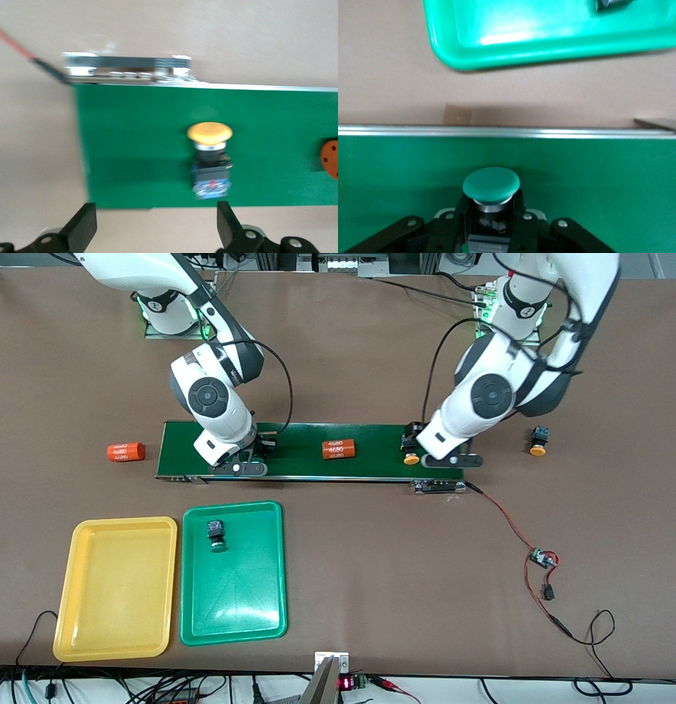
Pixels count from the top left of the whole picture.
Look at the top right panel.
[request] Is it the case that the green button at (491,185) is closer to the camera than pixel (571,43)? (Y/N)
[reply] Y
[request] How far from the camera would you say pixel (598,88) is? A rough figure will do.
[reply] About 21 cm
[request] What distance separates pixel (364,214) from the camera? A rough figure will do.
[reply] About 17 cm
